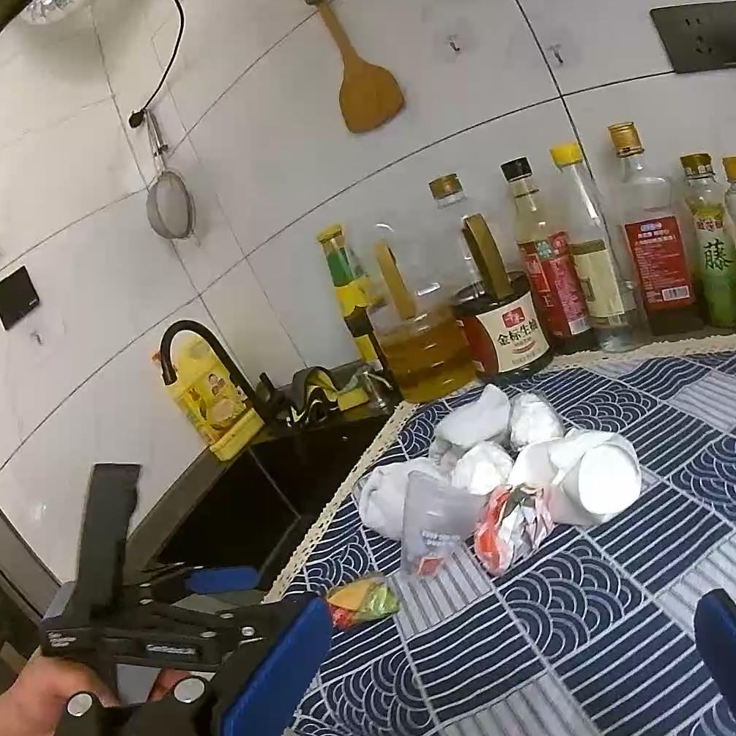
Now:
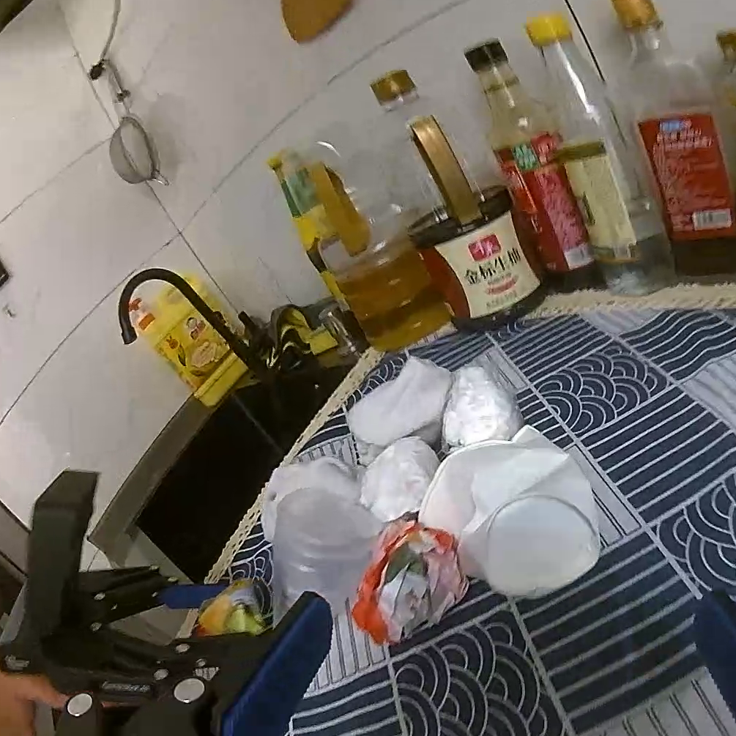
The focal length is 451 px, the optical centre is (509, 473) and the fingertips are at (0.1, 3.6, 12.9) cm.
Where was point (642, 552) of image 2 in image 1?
[664, 492]
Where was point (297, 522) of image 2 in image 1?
[425, 488]
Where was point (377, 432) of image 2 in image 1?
[467, 436]
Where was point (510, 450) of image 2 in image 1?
[572, 436]
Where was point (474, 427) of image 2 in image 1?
[536, 431]
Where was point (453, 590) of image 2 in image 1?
[547, 525]
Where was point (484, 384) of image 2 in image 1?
[539, 403]
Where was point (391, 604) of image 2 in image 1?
[508, 533]
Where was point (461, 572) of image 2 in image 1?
[549, 514]
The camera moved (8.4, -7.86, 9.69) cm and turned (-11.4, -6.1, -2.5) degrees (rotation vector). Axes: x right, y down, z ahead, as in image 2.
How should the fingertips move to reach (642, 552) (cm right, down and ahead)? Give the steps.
In image 1: (664, 492)
Lens distortion: small
Corrected for the turn = (664, 492) rotated by (11.4, 6.1, 2.5) degrees = (723, 409)
Parallax in y = 409 - 552 = -143 px
Pixels from centre = 409 - 473 = -64 px
Depth = (focal length * move down - pixels from centre * move ahead) / parallax = (451 * (-7.86) - (-64) * 9.69) / (-143) = (-3544.86 - (-620.16)) / (-143) = -2924.7 / (-143) = 20.5 cm
Right of the camera ~ 6.3 cm
Down from the camera ~ 3.7 cm
Offset = (right, down, depth) - fingertips = (6.3, 3.7, 20.5) - (0.1, 3.6, 12.9) = (6.2, 0.1, 7.6) cm
Would the fingertips close on that exact spot? no
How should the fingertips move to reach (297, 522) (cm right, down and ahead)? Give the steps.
In image 1: (425, 488)
Lens distortion: too large to triangulate
Depth ~ 21.0 cm
Right of the camera ~ -10.8 cm
Down from the camera ~ 2.5 cm
Offset = (right, down, depth) - fingertips = (-10.8, 2.5, 21.0) - (0.1, 3.6, 12.9) = (-10.9, -1.1, 8.1) cm
Would the fingertips close on that exact spot? no
